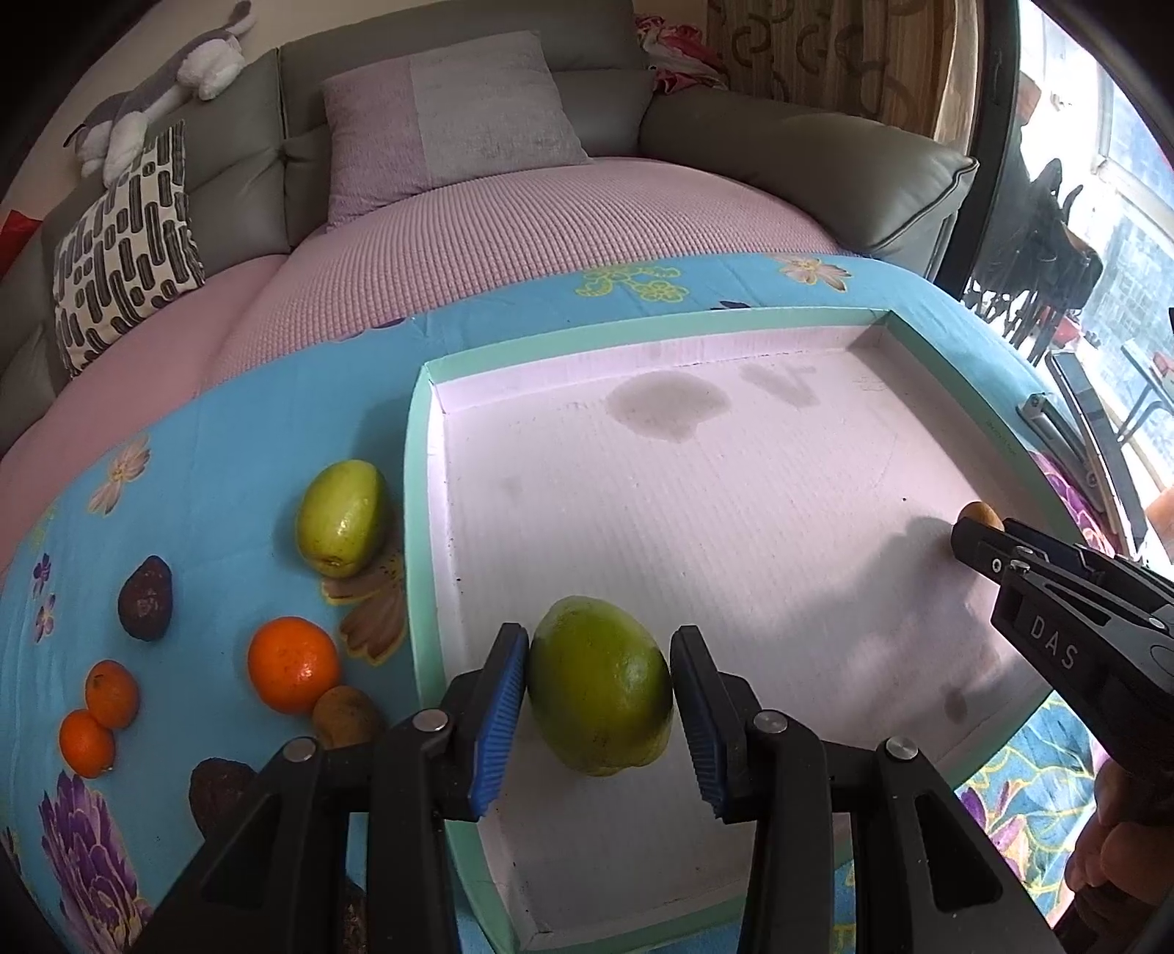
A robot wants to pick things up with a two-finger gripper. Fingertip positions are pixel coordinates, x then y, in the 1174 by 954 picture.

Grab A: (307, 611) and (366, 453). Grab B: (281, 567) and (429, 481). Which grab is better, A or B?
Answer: A

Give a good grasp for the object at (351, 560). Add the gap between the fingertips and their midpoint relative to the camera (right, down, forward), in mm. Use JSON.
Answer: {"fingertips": [[310, 608], [387, 454]], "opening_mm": 79, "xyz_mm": [-102, 3, 168]}

